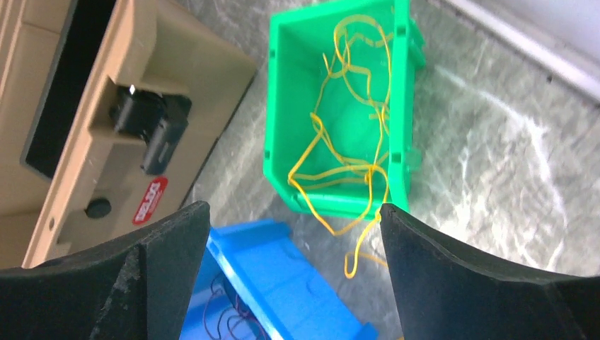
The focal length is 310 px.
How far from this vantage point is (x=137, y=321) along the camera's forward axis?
84 mm

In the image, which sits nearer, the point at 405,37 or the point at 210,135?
the point at 405,37

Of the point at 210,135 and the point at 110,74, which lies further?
the point at 210,135

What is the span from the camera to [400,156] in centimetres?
21.9

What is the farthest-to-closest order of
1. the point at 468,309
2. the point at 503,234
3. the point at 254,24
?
1. the point at 254,24
2. the point at 503,234
3. the point at 468,309

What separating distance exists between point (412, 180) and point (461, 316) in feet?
0.742

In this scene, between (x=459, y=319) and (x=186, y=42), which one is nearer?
(x=459, y=319)

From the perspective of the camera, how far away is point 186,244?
0.118 metres

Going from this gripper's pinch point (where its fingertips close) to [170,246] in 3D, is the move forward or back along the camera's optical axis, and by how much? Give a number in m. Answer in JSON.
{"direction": "back", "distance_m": 0.045}

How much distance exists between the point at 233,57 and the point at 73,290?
1.007ft

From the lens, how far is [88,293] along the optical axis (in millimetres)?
65

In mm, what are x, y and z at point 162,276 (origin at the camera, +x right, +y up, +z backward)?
(-46, -35, -99)

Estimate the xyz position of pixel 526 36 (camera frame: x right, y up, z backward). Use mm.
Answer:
(187, 111, -256)

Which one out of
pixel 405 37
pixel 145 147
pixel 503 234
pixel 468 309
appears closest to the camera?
pixel 468 309

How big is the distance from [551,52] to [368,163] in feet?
0.566

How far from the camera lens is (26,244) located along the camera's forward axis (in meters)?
0.454

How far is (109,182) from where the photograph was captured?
30.9 centimetres

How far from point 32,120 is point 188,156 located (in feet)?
0.760

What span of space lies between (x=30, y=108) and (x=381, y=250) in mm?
475

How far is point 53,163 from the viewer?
1.432ft

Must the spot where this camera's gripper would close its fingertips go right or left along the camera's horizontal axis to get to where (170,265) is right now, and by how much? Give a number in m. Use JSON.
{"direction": "left", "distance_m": 0.041}

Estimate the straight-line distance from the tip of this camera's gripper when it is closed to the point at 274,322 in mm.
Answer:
129

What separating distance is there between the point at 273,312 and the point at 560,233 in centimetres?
22.8

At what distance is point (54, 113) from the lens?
1.348ft

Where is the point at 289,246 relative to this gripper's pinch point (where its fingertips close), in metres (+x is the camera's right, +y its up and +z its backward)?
(-0.012, -0.067, -0.191)

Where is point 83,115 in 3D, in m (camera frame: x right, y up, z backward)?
(-0.180, 0.043, -0.246)

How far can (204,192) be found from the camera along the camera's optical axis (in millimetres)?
424
